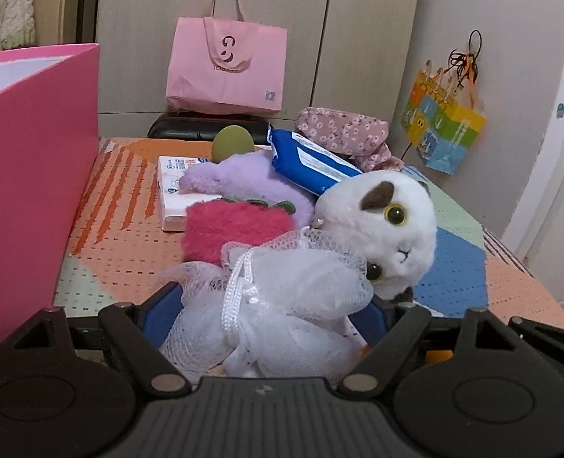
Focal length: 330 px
In this image, the depth of the patterned tablecloth seen at column 456, row 274 is roughly 22.7 centimeters.
The straight-line distance between the floral cloth seen at column 346, row 134 and the surface at column 24, row 113 is 23.8 centimeters.
From the lens, the floral cloth seen at column 346, row 134 is about 26.9 centimeters away.
The blue wipes pack seen at column 311, row 160 is at a depth of 23.4 centimeters.
Measured from the camera, the pink tote bag seen at column 228, row 68 sits behind the purple plush seen at column 249, row 182 by 57.6 centimeters.
Checking the white plush cat seen at column 390, row 222 against the green round sponge seen at column 233, row 141, the one with less depth is the white plush cat.
